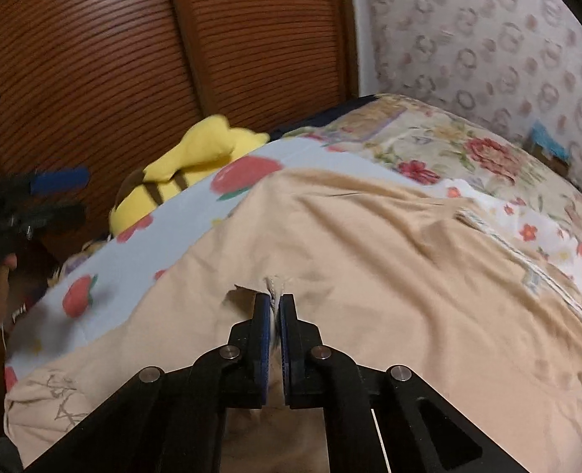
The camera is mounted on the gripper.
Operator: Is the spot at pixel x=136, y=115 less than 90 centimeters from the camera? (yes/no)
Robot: yes
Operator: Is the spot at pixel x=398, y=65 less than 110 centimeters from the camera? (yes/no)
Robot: no
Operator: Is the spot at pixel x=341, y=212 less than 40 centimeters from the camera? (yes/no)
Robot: yes
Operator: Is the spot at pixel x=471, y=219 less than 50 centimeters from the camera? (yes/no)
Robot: yes
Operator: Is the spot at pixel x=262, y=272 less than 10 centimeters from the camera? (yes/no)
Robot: no
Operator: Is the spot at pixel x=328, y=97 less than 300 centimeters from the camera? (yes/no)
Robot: yes
